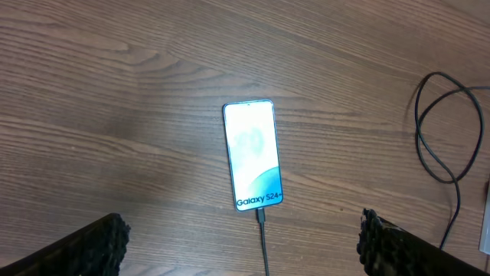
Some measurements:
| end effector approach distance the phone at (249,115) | 267 millimetres |
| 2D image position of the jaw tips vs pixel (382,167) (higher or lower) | lower |
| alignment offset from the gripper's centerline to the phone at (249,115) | right: 5 millimetres, down: 56 millimetres |
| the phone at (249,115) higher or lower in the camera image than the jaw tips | higher |
